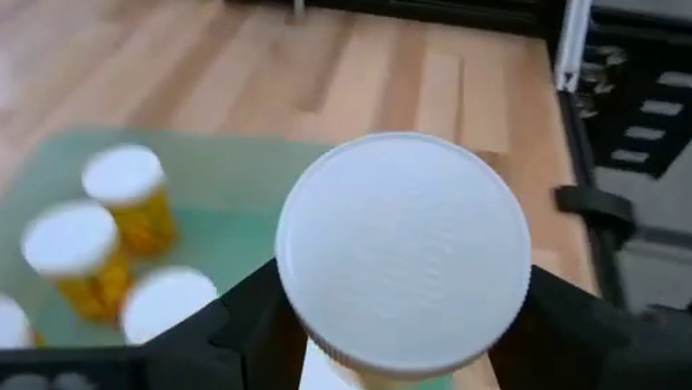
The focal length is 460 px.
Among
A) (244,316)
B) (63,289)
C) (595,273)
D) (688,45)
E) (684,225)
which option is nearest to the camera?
(244,316)

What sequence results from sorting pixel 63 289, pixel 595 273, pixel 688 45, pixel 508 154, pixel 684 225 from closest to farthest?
1. pixel 63 289
2. pixel 595 273
3. pixel 508 154
4. pixel 688 45
5. pixel 684 225

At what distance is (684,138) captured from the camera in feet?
2.000

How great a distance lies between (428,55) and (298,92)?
6.70 inches

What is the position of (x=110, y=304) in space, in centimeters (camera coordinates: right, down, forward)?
(-14.6, 6.8, 28.4)

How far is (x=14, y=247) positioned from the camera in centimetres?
32.6

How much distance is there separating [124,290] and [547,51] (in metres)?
0.531

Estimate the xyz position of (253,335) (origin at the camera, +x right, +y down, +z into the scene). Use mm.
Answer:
(-13, 20, 65)

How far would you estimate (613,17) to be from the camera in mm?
557

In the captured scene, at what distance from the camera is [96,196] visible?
0.894ft

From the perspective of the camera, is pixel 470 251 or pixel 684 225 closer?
pixel 470 251

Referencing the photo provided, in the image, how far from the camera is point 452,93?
0.480 metres

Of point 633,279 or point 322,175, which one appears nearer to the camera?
point 322,175

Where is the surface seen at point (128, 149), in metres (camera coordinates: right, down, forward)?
(-0.141, -0.029, 0.297)

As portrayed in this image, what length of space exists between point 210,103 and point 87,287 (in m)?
0.233

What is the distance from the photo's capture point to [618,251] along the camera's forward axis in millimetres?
351

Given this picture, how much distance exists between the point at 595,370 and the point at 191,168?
370 millimetres

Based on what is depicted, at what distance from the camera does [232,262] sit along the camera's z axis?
0.325 meters

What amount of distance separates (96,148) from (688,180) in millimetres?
1689

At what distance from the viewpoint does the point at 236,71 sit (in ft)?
1.598

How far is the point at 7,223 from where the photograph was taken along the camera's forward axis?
1.114 feet

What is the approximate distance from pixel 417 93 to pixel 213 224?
253mm

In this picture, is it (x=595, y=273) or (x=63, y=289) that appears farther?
(x=595, y=273)
